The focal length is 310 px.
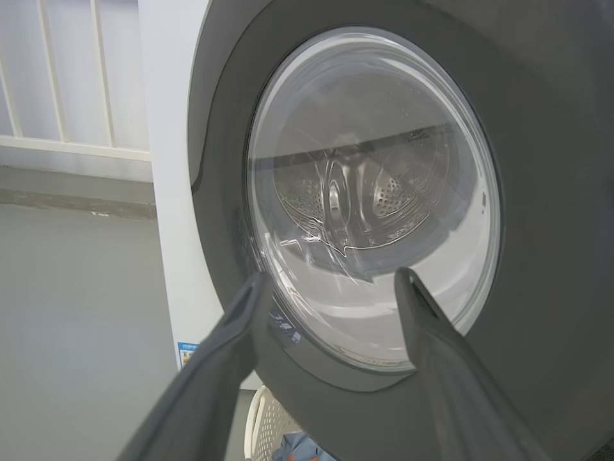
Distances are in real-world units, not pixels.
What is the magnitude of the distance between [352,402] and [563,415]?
0.592 feet

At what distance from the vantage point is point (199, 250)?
47.3cm

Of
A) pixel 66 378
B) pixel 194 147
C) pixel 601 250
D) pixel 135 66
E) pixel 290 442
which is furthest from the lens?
pixel 135 66

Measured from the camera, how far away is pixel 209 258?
0.447m

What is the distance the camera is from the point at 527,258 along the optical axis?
0.155m

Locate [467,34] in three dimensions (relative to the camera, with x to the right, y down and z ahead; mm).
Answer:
(83, -103, 154)

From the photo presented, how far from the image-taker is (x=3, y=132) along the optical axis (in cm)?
118.9

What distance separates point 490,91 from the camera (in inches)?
6.05

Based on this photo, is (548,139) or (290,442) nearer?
(548,139)

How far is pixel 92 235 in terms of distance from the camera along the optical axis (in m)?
1.118

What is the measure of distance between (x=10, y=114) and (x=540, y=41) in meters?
1.557

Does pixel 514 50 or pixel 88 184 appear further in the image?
pixel 88 184

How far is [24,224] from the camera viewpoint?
3.747 feet

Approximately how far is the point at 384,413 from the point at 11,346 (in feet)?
2.606

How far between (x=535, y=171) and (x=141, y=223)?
1.288 metres

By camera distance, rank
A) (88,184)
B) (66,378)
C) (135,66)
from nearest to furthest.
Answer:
(66,378), (135,66), (88,184)

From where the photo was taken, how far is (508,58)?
0.143 m

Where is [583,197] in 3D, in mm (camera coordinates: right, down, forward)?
(127, -15, 131)

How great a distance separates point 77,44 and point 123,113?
23.6 cm

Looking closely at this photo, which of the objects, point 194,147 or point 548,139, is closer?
point 548,139

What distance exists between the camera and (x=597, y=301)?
132 millimetres

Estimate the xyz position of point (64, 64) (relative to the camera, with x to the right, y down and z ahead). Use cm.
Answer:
(-78.4, -53.9, 106.7)

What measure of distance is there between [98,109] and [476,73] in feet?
4.288
